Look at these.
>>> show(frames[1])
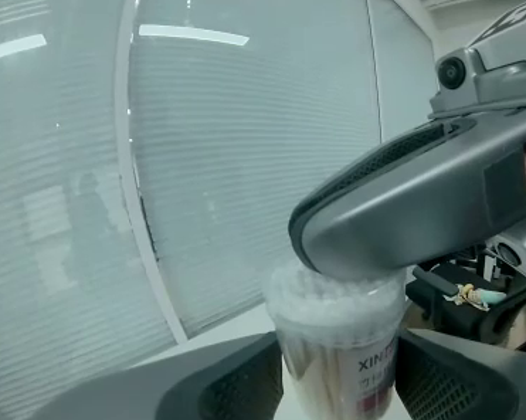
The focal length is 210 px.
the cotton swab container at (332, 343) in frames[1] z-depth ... 5.8 centimeters
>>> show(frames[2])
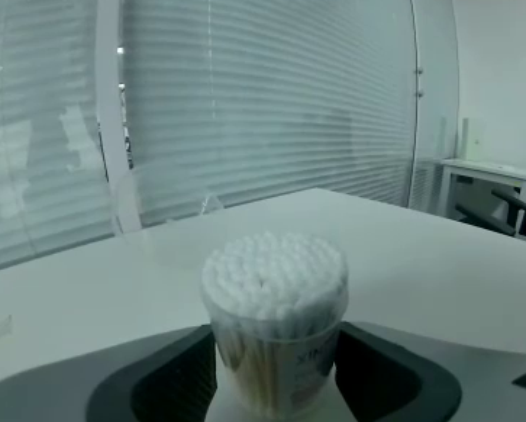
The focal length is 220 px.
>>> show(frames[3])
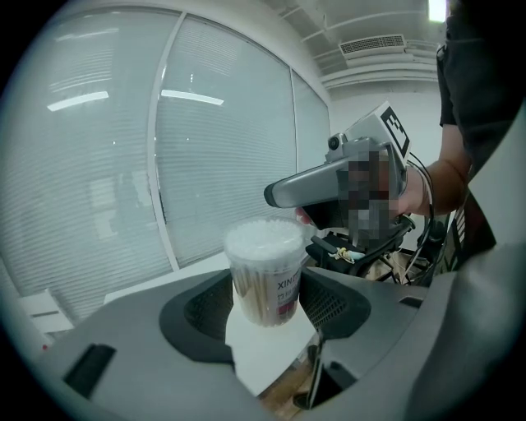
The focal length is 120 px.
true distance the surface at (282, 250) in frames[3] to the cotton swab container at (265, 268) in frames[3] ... 1.4 centimeters
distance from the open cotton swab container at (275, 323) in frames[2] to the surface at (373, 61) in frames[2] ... 77.6 centimeters
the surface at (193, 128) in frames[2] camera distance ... 34.7 centimeters
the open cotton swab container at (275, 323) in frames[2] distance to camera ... 5.5 centimeters
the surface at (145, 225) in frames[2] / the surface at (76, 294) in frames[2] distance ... 17.0 centimeters
